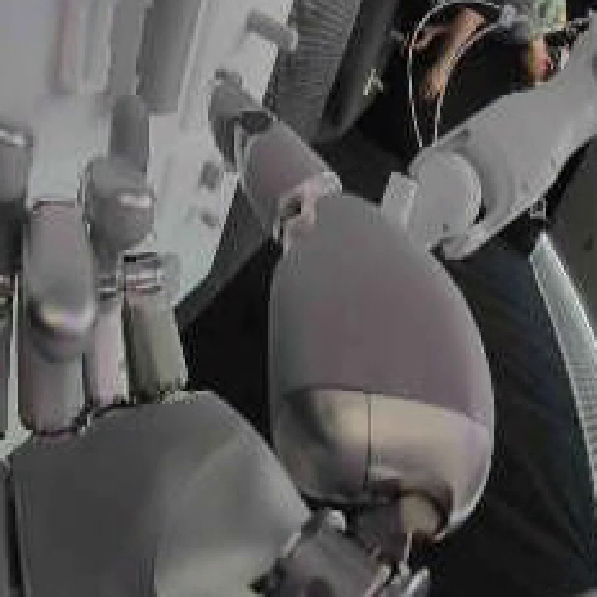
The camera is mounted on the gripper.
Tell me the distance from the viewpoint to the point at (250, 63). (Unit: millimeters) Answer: 287 mm
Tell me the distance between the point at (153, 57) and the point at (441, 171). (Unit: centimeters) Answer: 32.4 cm
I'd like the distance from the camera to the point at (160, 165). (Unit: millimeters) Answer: 235 mm
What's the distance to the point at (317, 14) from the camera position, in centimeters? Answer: 39.9 cm
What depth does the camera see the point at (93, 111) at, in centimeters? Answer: 14.6 cm
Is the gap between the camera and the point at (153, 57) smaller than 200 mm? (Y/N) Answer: Y
